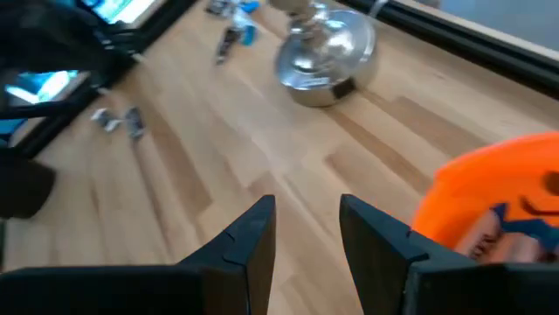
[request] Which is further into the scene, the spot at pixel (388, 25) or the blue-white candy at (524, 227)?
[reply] The spot at pixel (388, 25).
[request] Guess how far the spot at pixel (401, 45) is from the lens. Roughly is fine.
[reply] 343 mm.
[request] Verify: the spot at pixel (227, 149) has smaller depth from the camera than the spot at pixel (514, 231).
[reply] No.
